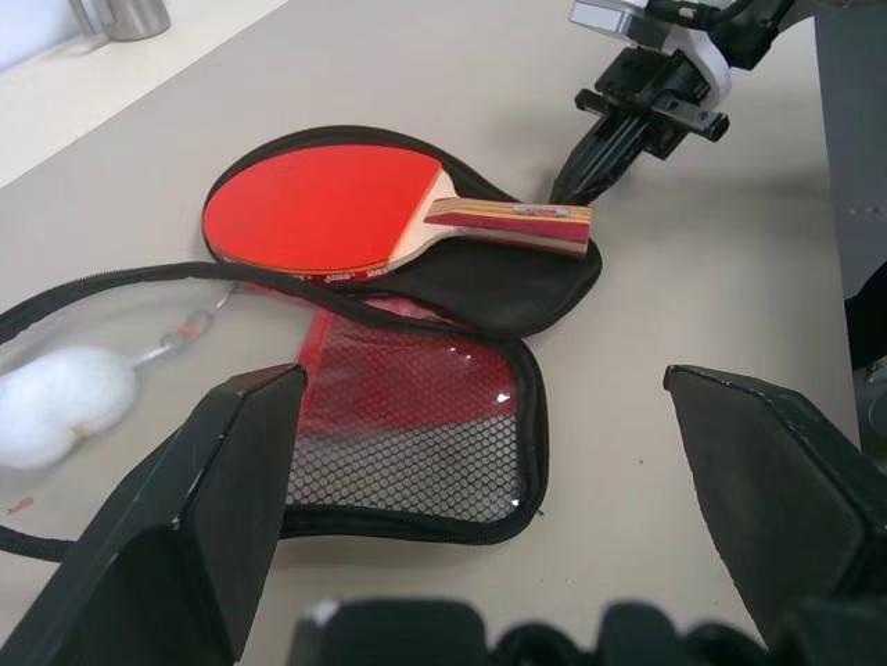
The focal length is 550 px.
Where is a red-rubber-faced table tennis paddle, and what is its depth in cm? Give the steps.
Pixel: (327, 214)
Edge pixels: (204, 213), (589, 213)
Apparent size = 589 − 204 = 385 px
Physical size ≈ 24.5 cm
Distance = focal length × physical size ÷ apparent size = 550 × 24.5 ÷ 385 = 35.0 cm
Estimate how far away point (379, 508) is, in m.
0.22
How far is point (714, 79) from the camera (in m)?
0.29
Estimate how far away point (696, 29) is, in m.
0.28
